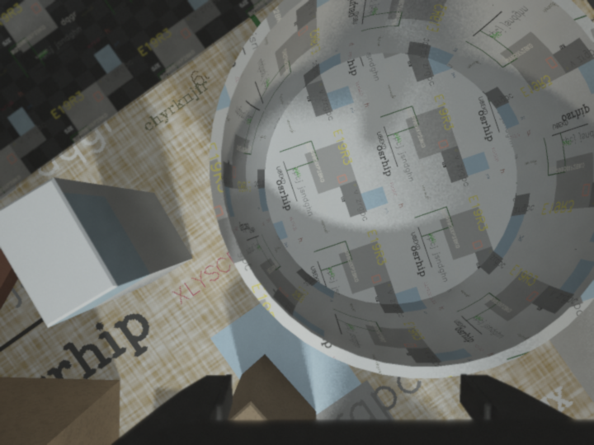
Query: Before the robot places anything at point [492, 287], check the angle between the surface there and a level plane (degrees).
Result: 77 degrees
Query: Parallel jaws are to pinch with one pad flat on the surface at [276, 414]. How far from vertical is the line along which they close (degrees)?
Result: 90 degrees
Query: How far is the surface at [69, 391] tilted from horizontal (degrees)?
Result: 90 degrees
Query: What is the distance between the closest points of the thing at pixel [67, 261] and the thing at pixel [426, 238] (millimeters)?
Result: 31 mm
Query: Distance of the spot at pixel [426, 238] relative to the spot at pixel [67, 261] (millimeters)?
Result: 161 mm
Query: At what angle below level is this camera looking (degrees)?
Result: 89 degrees
